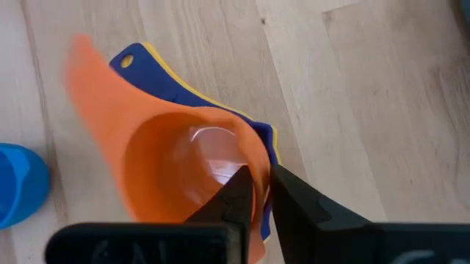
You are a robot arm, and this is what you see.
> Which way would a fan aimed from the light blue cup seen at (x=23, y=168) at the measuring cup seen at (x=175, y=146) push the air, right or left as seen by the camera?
right
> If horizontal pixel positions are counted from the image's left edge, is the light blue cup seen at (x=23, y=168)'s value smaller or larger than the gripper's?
smaller
